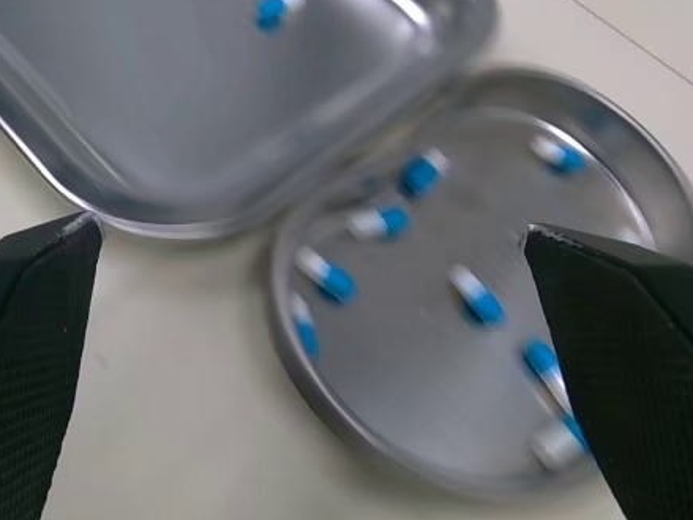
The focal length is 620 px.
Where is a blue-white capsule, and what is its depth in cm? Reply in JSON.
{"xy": [337, 283], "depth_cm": 19.2}
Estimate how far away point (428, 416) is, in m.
0.182
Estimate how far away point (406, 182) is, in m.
0.224
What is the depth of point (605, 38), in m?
0.316
